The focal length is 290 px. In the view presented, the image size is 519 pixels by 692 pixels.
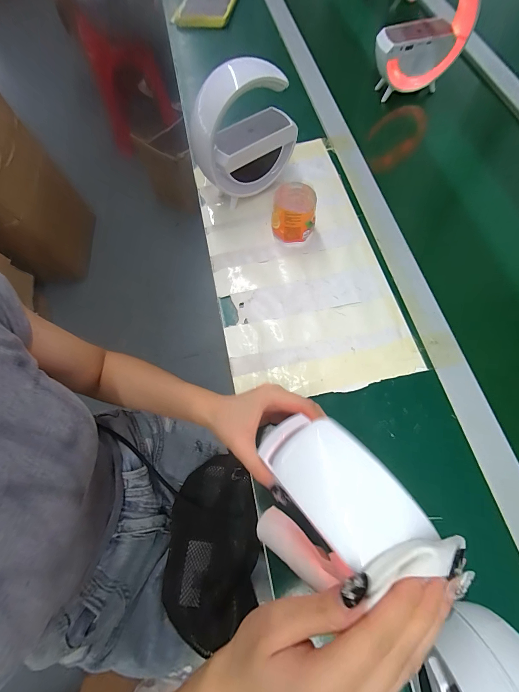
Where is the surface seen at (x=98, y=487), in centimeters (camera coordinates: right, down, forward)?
(-20.3, 17.8, 36.9)

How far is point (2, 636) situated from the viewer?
0.193 m

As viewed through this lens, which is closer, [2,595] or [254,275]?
[2,595]

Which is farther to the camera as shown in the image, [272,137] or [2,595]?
[272,137]

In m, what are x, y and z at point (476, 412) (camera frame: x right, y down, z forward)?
(0.249, 0.076, 0.337)

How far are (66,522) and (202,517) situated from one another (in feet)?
0.737

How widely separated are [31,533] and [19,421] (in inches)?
3.32

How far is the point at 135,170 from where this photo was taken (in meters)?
1.677

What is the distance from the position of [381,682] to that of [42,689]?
0.946 m

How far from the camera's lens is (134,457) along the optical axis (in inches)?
17.16

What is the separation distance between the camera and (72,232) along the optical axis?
144.0cm

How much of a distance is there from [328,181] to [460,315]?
0.388 m

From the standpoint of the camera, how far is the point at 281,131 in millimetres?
413

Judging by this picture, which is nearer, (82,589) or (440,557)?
(440,557)

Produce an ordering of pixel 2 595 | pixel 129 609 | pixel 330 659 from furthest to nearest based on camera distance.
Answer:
1. pixel 129 609
2. pixel 2 595
3. pixel 330 659

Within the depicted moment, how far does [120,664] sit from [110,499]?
0.226 metres

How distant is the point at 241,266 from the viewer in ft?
1.405

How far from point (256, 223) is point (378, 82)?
16.22 inches

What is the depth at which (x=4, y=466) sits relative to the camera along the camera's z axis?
21.2 centimetres

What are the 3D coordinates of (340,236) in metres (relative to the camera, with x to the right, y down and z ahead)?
(0.123, -0.165, 0.444)

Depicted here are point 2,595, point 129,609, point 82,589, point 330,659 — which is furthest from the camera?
point 129,609

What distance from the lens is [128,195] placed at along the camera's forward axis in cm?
180.0

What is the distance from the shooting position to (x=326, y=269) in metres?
0.421
